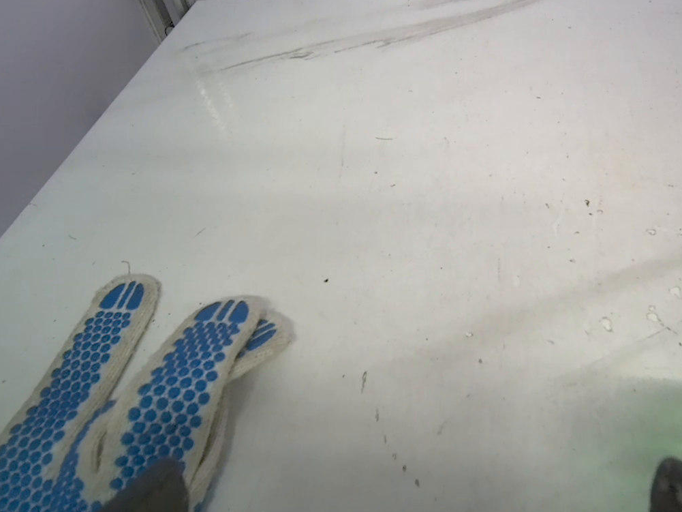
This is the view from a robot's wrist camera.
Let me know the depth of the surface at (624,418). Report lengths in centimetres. 14.7 centimetres
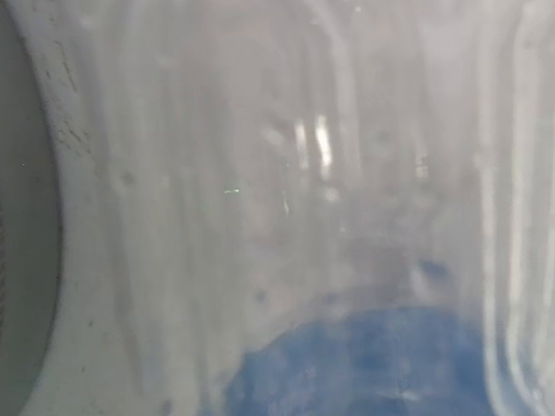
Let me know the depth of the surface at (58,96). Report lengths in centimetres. 15.0 centimetres
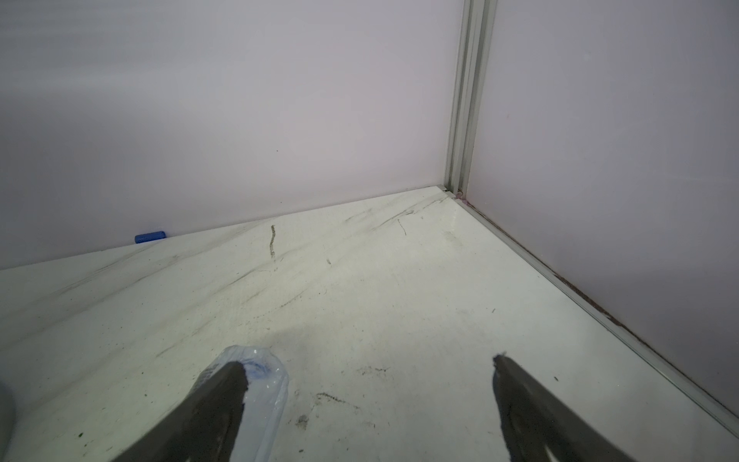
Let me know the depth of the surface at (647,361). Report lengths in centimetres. 20.0 centimetres
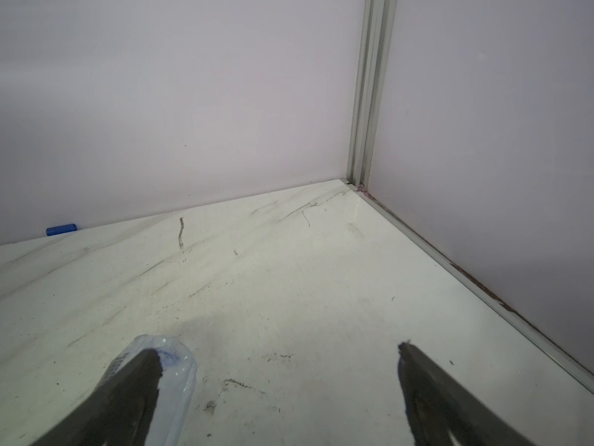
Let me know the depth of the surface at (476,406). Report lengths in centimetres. 6.7 centimetres
